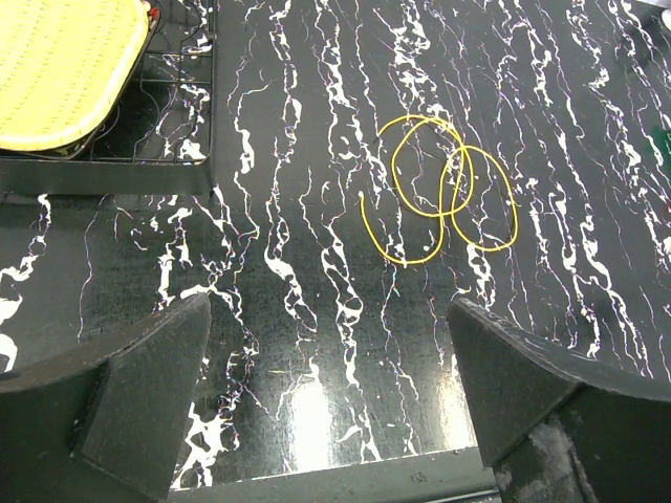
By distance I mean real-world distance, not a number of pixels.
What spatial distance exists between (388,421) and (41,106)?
398mm

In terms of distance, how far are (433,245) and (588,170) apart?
0.934 ft

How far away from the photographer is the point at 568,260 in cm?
48.4

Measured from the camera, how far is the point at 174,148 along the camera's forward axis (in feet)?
1.299

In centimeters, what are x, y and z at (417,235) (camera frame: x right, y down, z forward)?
(8.6, -2.1, 43.8)

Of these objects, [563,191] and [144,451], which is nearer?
[144,451]

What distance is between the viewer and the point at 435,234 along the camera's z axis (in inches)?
17.51

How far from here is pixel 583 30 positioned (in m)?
0.671

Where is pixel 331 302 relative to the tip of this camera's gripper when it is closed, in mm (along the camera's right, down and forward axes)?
(-3, 25, 236)

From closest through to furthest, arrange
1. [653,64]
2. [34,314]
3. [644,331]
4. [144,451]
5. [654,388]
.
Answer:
[654,388] < [144,451] < [34,314] < [644,331] < [653,64]

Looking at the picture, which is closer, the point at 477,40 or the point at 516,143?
the point at 516,143

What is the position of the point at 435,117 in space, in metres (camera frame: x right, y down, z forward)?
(0.123, -0.171, 0.506)

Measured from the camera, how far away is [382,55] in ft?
1.708

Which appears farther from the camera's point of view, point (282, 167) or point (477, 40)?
point (477, 40)

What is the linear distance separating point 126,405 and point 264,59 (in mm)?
462

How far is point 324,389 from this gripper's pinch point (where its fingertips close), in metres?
0.228

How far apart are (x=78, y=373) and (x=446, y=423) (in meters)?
0.361

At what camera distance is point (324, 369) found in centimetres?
36.1

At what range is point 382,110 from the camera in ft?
1.598

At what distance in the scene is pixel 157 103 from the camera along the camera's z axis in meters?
0.409

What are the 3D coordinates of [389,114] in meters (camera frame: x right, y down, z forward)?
(0.063, -0.168, 0.487)

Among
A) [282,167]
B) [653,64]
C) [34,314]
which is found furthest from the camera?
[653,64]

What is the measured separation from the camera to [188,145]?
0.402 meters

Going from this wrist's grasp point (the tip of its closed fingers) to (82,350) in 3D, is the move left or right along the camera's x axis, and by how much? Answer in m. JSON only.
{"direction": "left", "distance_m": 0.054}

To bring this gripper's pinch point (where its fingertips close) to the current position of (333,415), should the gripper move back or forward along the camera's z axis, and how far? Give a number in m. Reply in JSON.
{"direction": "forward", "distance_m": 0.201}

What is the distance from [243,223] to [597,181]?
0.474 m

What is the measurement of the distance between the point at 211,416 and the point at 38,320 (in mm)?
154
